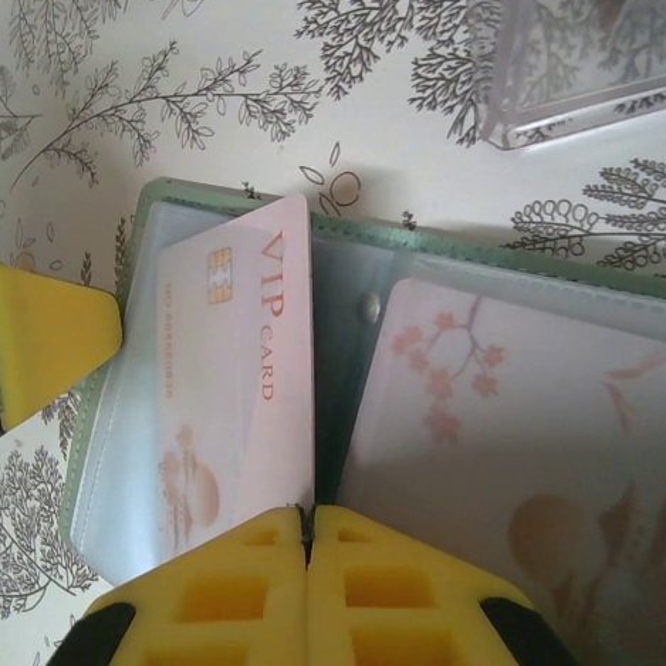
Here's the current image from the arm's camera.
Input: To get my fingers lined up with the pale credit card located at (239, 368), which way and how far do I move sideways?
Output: left by 13 mm
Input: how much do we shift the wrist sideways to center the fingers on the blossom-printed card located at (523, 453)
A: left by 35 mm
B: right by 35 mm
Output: B
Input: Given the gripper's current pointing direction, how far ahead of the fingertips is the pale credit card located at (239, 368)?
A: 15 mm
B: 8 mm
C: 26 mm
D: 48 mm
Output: C
